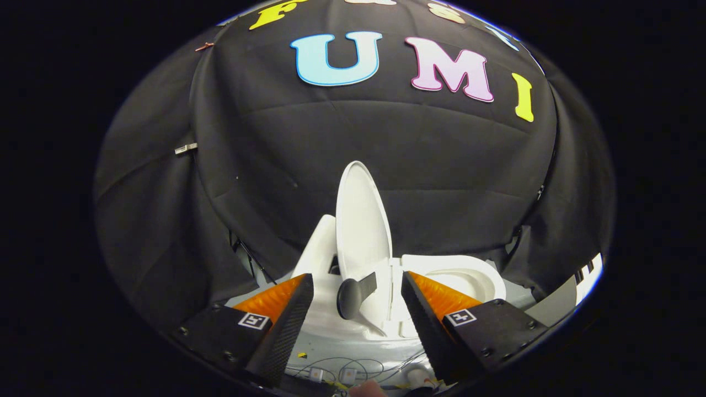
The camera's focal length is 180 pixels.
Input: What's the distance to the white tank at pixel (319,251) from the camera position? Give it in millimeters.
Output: about 436 millimetres
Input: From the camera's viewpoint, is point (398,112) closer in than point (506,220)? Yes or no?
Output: yes
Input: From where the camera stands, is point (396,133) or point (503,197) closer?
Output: point (396,133)
